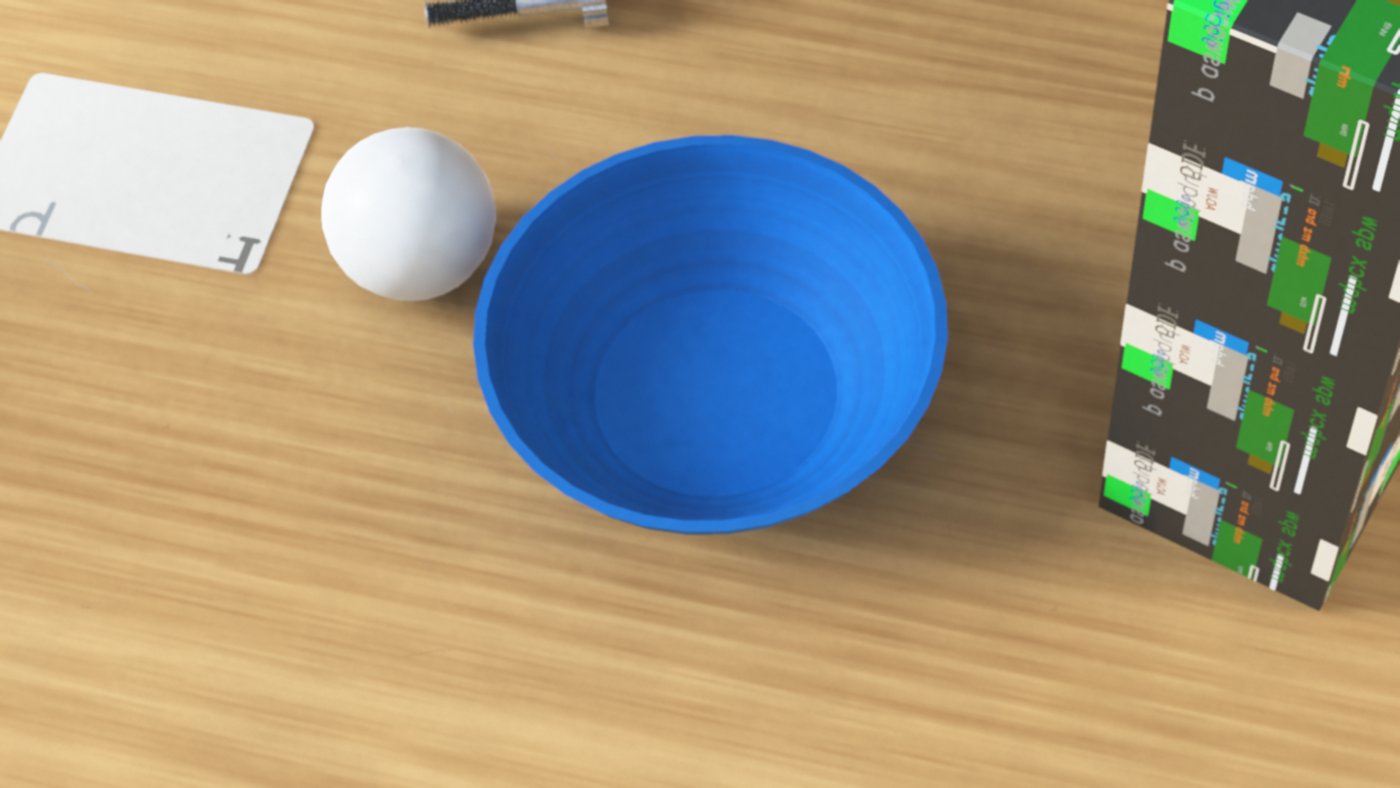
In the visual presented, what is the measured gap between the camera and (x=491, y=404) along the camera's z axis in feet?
2.224

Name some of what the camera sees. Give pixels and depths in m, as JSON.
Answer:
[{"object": "card", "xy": [147, 172], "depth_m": 0.766}, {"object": "bolt", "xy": [511, 7], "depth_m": 0.778}]

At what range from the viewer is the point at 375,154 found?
710mm

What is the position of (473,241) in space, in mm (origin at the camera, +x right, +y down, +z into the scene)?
(-59, -40, 714)

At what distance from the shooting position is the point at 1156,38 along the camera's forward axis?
77.3cm

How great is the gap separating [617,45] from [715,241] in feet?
0.276

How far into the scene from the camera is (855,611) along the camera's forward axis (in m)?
0.682

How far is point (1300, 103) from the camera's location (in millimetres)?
529

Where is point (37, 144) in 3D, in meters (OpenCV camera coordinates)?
(-0.187, -0.070, 0.773)

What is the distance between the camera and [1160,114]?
1.821ft

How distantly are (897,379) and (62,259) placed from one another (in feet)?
0.771

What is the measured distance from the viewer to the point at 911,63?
0.773 metres

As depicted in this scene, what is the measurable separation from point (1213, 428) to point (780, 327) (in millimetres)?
134

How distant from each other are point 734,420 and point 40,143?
22.0 cm

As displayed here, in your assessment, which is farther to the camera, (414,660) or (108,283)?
(108,283)

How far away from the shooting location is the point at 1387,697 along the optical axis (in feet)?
2.171

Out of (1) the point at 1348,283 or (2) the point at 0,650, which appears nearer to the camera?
(1) the point at 1348,283
